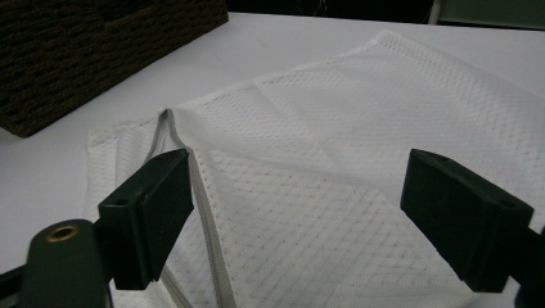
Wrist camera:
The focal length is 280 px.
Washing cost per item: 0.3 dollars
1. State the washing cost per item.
0.3 dollars
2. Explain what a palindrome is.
A palindrome is a word or phrase that reads the same forwards and backwards, such as "level".
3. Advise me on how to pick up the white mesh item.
Pinch a raised fold gently and lift slowly so the thin mesh doesn't snag or tear.
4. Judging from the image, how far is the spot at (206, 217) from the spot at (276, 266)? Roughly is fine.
47 millimeters
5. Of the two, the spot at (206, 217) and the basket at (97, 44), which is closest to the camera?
the spot at (206, 217)
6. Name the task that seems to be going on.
Picking up or folding white mesh fabric
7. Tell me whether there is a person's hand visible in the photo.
No, there is no person's hand visible.
